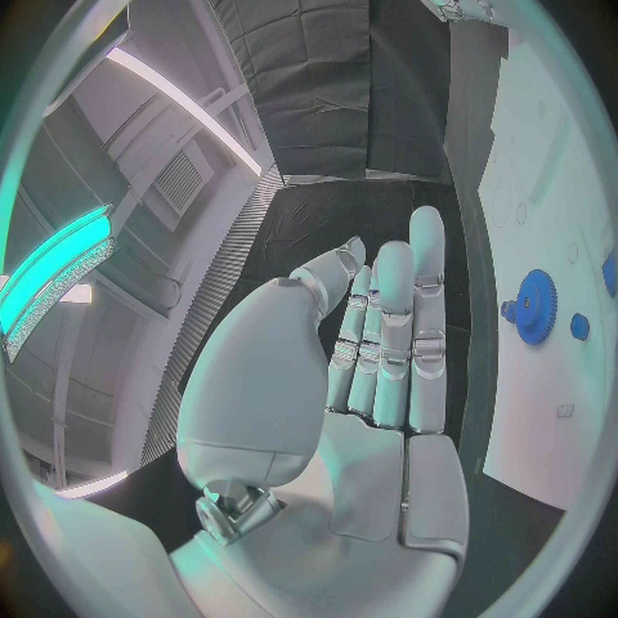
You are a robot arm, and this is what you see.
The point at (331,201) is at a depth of 103 cm.
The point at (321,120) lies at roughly 77 cm from the camera.
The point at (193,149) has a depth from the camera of 121 cm.
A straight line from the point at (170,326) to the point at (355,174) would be 179 cm long.
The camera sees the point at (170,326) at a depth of 126 cm.
